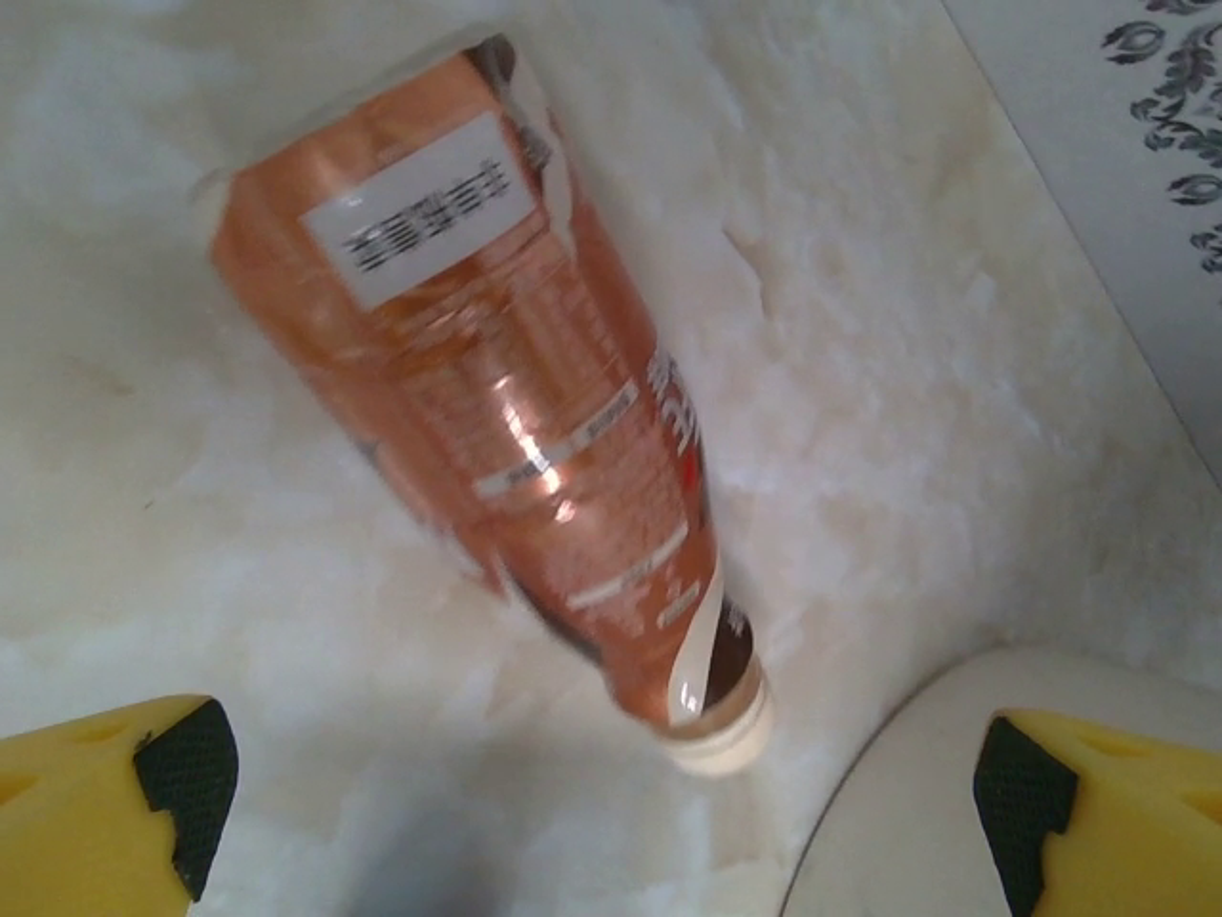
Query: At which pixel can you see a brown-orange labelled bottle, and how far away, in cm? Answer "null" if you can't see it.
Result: <516, 402>, 11 centimeters
